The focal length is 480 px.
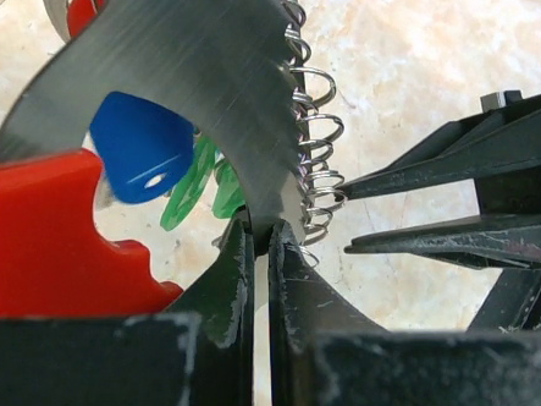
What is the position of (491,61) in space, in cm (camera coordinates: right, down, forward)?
(23.1, -14.7, 49.0)

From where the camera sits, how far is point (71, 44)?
76mm

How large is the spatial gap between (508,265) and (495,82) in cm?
34.1

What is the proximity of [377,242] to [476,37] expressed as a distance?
16.60 inches

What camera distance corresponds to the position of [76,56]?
0.077 m

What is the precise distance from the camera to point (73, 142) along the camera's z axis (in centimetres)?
8.2

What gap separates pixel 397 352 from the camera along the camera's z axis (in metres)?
0.034

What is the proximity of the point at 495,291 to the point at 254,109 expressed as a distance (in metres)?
0.349

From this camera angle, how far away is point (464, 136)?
19.1cm

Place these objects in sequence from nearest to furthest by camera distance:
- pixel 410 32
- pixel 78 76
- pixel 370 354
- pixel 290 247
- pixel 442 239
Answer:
pixel 370 354 → pixel 78 76 → pixel 290 247 → pixel 442 239 → pixel 410 32

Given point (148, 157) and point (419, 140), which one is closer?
point (148, 157)

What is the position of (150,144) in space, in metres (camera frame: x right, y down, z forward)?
(-0.028, -0.013, 0.109)

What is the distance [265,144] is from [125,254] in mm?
47

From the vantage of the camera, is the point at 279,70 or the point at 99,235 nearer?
the point at 99,235

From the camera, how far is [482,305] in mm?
383

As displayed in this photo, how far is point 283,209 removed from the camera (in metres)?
0.142

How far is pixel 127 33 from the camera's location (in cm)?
8.2

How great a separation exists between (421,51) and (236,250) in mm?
415

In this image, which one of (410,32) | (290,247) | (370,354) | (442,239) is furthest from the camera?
(410,32)

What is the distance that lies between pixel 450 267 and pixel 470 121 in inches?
7.47

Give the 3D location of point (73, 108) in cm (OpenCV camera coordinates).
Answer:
(-3.4, -1.6, 8.0)

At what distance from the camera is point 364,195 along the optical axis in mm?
173
